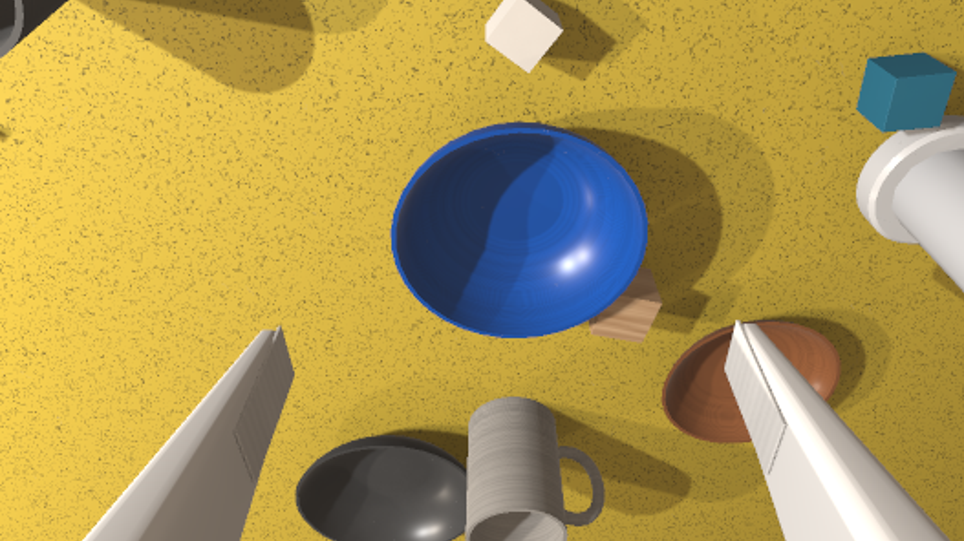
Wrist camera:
If the hand keeps moving straight where it points, how far until the fingertips are level with the cube at (x=630, y=311) (millimetres)?
Answer: About 230 millimeters.
What distance is the bowl at (x=518, y=231) from the camera at (millimetres)?
Answer: About 450 millimeters.
How far ahead along the tool axis is the block at (x=522, y=28) from the TCP (millimetres)?
Answer: About 235 millimeters.
Please find the distance between the cube at (x=904, y=92) and the gripper's fingertips. Measure in millimetres.
Answer: About 330 millimeters.
Is the point at (x=375, y=397) positioned less than 200 millimeters from the arm's fingertips? Yes or no?
Answer: No.
How far apart sideways are the gripper tips and the point at (x=262, y=136), and in what direction (millimetres)?
Answer: 154 millimeters to the left.
Left or right: which way must the jaws travel to line up with the cube at (x=630, y=311)?
Answer: Right.
Could you say whether the point at (x=469, y=242) or the mug at (x=520, y=483) is closer to the end effector tips?
Answer: The point at (x=469, y=242).
